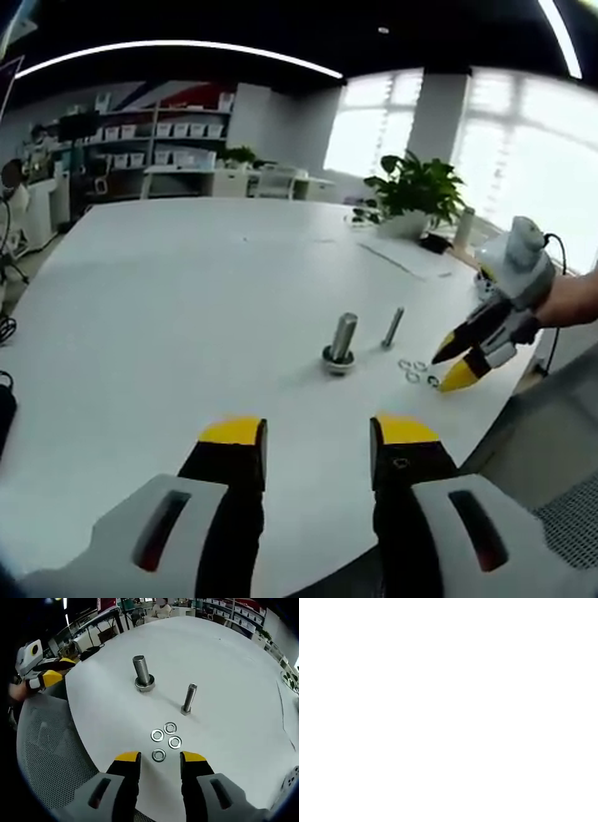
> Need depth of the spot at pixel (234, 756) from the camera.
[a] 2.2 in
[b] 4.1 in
[b] 4.1 in
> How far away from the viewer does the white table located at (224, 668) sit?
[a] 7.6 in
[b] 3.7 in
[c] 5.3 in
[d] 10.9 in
[a] 7.6 in
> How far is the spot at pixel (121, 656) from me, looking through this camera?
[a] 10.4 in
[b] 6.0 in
[a] 10.4 in
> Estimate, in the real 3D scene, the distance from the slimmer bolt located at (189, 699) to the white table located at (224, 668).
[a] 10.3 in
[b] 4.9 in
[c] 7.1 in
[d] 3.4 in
[c] 7.1 in
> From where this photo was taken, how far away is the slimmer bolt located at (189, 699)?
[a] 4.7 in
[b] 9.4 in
[a] 4.7 in
